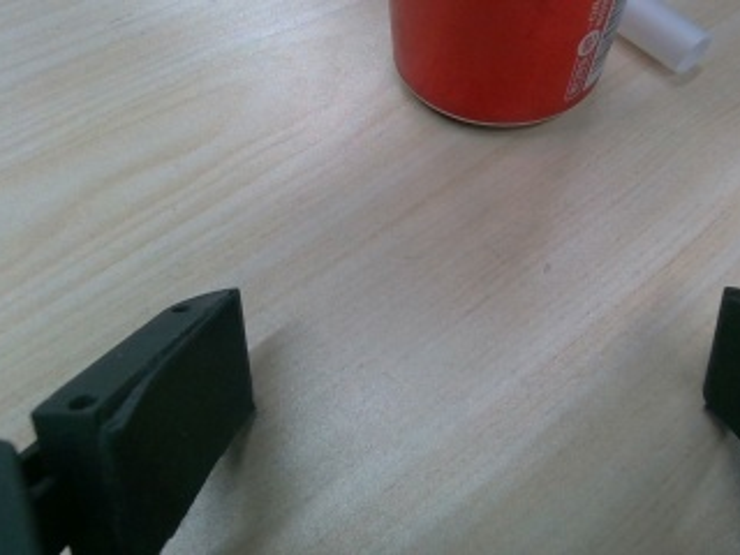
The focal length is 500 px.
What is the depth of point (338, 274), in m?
0.112
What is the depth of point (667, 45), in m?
0.136
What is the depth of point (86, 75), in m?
0.140
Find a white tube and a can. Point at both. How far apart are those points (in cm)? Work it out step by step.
White tube: at (657, 28), depth ≈ 13.6 cm
Can: at (498, 58), depth ≈ 11.1 cm
Difference across the image ≈ 5.1 cm
Depth difference = 13.6 - 11.1 = 2.5 cm
Distance = √(difference across the image² + depth difference²) = √(5.1² + 2.5²) = 5.7 cm
